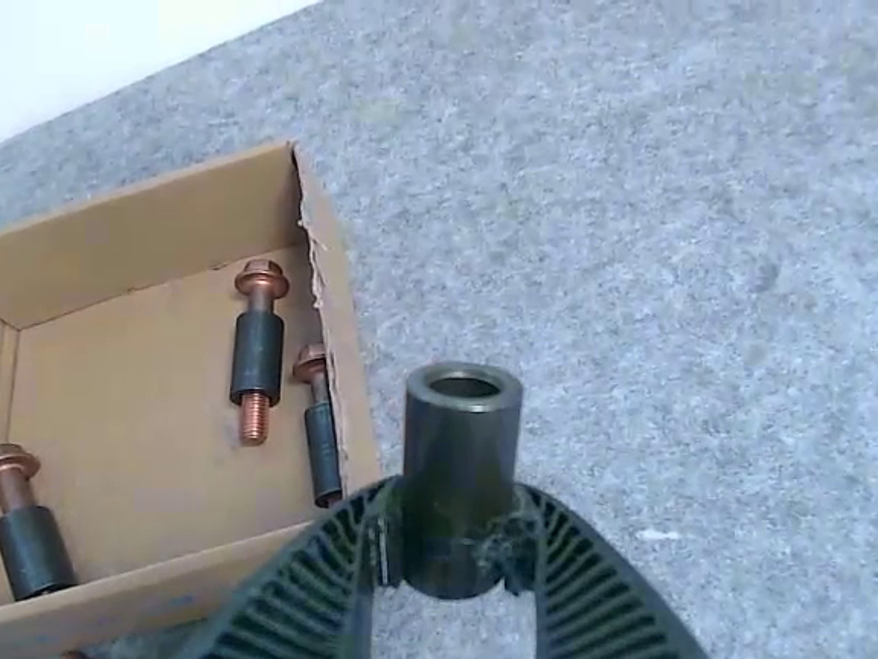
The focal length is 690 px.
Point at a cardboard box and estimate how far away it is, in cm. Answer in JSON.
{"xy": [115, 304], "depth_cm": 30.1}
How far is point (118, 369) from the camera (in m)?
0.285
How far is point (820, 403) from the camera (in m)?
0.229
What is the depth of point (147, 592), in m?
0.194
